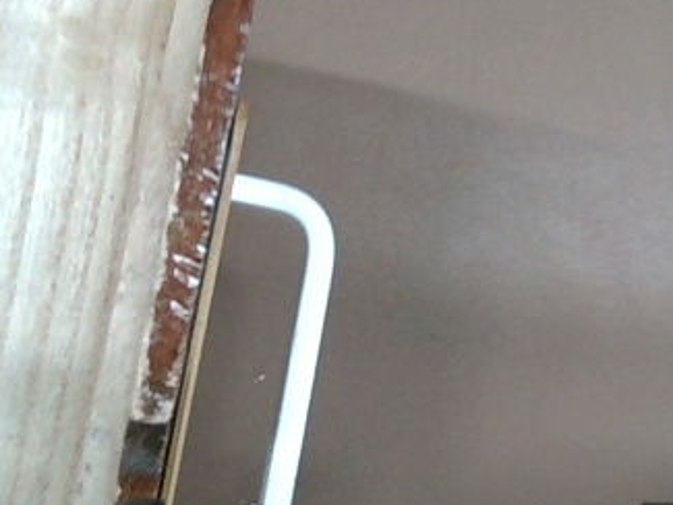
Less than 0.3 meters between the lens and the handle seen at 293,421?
nope
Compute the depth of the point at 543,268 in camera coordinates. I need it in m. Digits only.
0.365
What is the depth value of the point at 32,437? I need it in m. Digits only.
0.237
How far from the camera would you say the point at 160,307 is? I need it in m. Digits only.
0.179
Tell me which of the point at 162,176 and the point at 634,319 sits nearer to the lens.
point at 162,176
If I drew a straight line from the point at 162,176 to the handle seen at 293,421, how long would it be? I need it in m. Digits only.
0.150
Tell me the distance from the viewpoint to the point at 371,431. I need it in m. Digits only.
0.356
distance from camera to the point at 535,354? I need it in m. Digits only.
0.362
